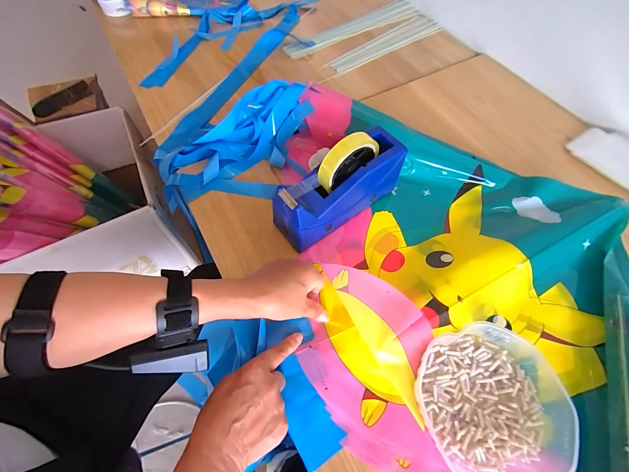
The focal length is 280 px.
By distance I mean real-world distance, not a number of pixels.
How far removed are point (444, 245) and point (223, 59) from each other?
2.136 feet

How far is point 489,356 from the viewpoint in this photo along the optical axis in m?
0.346

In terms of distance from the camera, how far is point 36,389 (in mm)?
315

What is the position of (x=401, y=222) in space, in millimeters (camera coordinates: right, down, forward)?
(144, -23, 469)

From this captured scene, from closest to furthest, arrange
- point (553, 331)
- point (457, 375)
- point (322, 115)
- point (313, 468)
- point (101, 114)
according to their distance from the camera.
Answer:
point (313, 468) < point (457, 375) < point (553, 331) < point (322, 115) < point (101, 114)

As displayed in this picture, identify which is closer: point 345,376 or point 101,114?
point 345,376

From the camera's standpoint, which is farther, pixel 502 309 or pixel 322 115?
pixel 322 115

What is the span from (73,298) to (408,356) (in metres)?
0.345

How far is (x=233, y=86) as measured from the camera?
619 millimetres

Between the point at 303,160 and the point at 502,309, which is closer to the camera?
the point at 502,309

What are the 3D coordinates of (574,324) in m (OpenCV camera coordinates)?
(0.347, 0.118, 0.378)

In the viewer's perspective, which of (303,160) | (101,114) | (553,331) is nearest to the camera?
(553,331)

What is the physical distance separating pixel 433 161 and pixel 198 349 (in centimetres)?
44.9

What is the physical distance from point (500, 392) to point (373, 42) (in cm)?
78.6

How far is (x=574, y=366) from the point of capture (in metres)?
0.358

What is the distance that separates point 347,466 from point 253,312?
195 mm

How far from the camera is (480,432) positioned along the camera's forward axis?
1.024ft

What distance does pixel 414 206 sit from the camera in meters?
0.479

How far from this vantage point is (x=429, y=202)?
47.9cm

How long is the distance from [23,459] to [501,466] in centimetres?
46.4

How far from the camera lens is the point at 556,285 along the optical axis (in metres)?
0.398

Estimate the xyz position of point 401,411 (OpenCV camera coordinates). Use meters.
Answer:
(0.101, 0.203, 0.328)

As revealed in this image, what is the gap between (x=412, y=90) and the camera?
0.635 m
